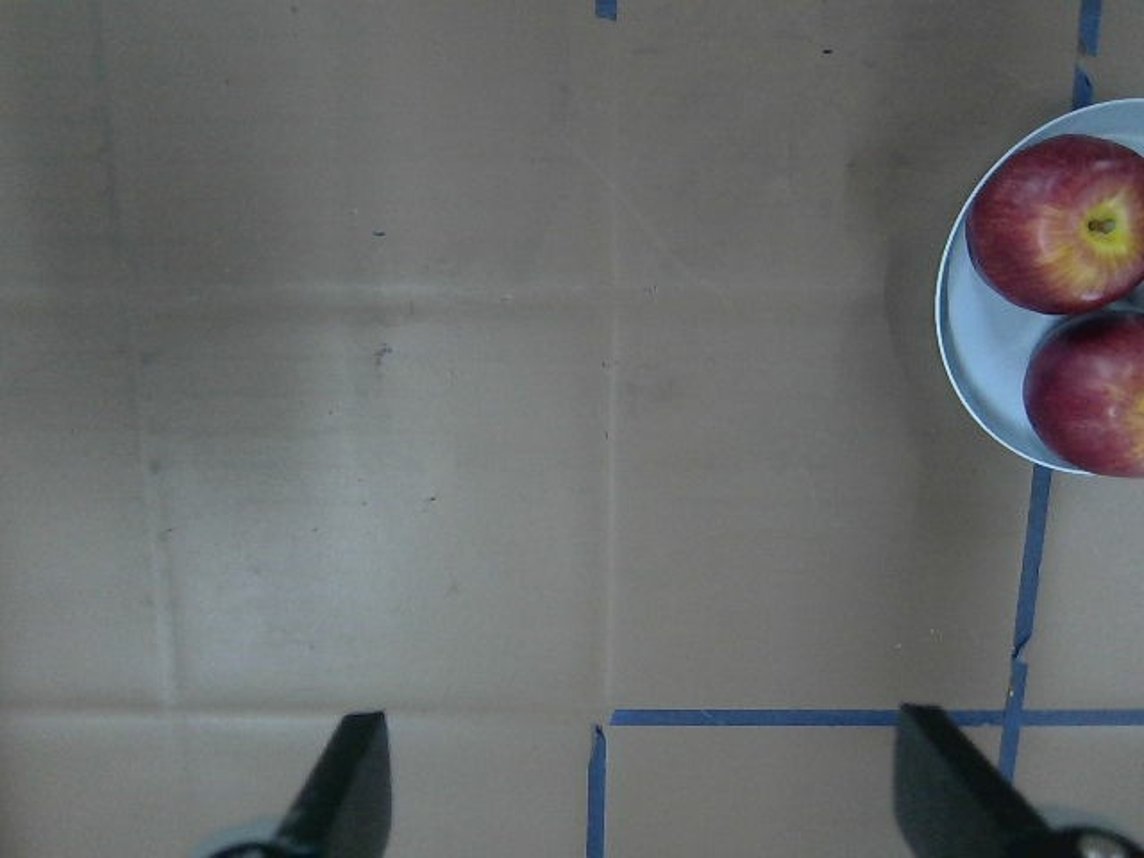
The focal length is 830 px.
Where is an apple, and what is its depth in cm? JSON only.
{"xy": [1055, 224], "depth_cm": 35.1}
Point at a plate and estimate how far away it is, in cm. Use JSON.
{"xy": [987, 335], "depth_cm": 42.1}
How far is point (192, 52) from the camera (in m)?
0.40
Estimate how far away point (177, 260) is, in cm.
42.1
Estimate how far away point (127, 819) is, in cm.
48.3
